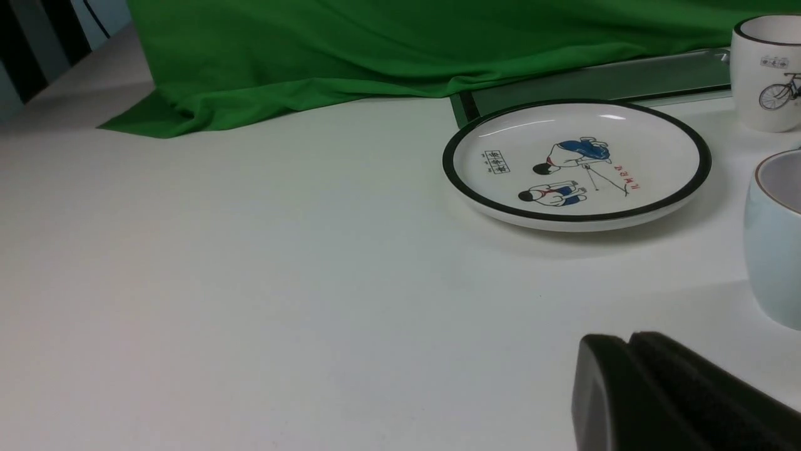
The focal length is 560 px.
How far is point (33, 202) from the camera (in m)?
0.552
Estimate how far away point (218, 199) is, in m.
0.502
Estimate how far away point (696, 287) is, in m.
0.330
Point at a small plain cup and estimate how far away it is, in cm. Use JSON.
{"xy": [775, 237], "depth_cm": 27.6}
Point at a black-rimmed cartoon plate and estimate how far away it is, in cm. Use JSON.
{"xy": [576, 166], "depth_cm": 44.4}
